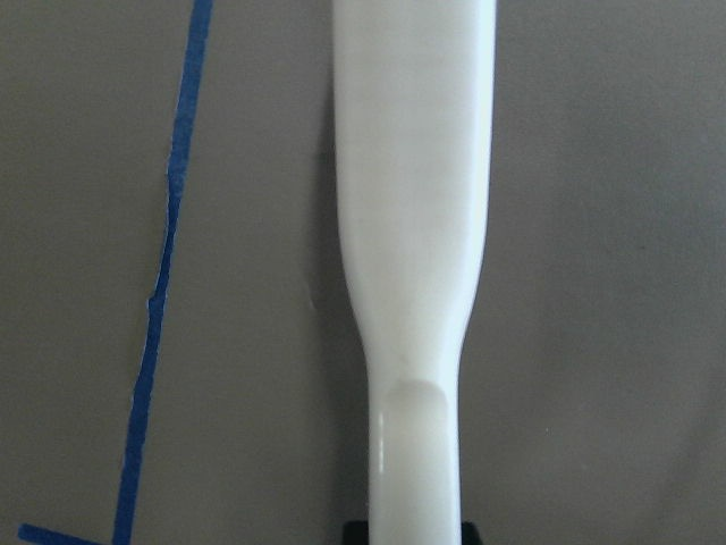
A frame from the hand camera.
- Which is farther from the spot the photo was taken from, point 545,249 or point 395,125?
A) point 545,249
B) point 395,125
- A
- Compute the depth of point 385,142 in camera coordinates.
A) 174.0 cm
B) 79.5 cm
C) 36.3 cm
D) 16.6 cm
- D
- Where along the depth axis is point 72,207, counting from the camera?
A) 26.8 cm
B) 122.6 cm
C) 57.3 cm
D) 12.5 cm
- A
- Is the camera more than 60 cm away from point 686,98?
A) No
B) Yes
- A
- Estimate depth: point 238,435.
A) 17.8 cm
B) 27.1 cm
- B
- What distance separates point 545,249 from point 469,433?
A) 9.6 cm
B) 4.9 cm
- A
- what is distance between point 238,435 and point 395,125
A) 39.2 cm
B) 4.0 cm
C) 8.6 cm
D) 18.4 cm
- D
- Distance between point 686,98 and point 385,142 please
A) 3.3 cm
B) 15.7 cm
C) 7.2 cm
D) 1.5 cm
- B
